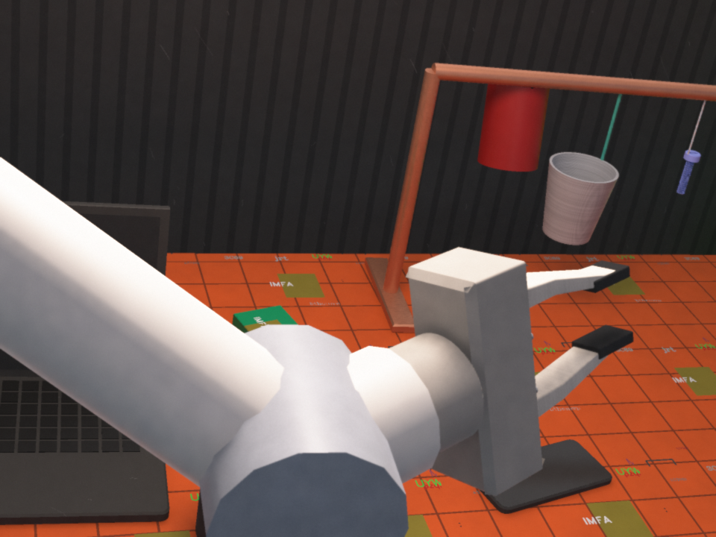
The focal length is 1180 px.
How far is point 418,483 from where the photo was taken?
3.779 ft

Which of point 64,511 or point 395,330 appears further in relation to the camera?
point 395,330

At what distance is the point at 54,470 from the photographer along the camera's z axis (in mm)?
1070

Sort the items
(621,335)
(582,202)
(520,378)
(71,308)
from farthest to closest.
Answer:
(582,202) > (621,335) > (520,378) > (71,308)

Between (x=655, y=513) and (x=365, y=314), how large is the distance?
0.419 m

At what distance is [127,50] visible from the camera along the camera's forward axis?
1.643 meters

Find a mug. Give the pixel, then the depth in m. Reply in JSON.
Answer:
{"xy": [512, 127], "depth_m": 1.356}

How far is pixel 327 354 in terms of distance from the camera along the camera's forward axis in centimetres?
61.9

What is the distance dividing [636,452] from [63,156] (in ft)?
3.016

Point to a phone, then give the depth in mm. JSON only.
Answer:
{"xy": [555, 478], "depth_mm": 1179}

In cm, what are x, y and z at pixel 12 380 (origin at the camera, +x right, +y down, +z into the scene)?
(-34.4, 11.2, 117.2)

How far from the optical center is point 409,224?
4.575ft

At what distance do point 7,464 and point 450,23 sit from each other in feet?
3.228

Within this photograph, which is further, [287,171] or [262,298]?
[287,171]

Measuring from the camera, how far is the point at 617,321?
4.891 feet

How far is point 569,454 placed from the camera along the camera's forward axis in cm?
121.7

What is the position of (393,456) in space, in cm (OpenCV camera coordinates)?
(1.8, 9.6, 60.5)

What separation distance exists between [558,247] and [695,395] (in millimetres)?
680

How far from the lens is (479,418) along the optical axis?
0.653m
